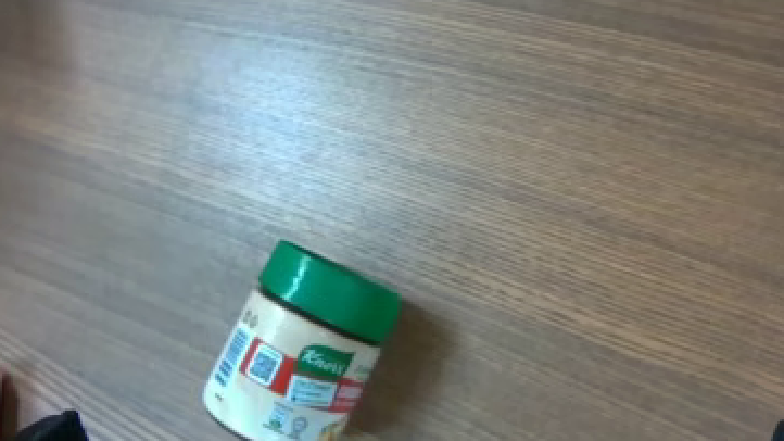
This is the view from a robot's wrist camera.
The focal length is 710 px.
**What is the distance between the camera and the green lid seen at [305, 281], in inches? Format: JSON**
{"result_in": 11.9}

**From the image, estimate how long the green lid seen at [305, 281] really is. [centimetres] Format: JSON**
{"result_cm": 6.3}

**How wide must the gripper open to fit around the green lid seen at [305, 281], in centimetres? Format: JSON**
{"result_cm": 2.3}

